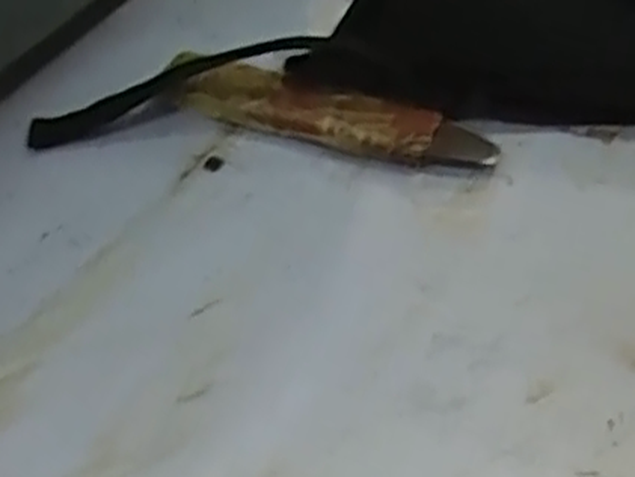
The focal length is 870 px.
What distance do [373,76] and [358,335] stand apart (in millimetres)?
138

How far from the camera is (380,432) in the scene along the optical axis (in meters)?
0.338

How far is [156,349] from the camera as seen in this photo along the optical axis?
1.217 feet

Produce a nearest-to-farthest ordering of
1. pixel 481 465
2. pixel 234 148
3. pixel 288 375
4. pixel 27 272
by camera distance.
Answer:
pixel 481 465
pixel 288 375
pixel 27 272
pixel 234 148

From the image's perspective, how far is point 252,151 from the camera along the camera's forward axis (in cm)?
44.6

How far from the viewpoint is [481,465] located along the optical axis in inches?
12.69

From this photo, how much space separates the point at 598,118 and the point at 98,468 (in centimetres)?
28.2

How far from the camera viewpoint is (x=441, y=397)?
0.344 m

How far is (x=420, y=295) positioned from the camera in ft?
1.242

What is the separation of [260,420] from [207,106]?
7.31 inches

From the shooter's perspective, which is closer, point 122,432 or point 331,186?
point 122,432

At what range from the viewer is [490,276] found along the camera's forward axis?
37.5 cm

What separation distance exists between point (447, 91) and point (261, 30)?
131mm

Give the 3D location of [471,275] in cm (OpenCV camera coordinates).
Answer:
(6.7, 1.6, 37.8)

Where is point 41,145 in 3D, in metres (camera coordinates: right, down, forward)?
(-0.146, -0.049, 0.464)

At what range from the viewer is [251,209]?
41.9 cm

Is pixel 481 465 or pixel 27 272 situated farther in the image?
pixel 27 272

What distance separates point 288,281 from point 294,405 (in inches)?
2.43

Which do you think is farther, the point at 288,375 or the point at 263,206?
the point at 263,206

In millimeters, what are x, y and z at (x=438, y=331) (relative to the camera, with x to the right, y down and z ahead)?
(50, 39, 362)

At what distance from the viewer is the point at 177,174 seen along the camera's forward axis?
0.450 m

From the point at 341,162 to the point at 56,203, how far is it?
5.65 inches

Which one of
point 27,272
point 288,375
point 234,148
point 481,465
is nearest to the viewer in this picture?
point 481,465
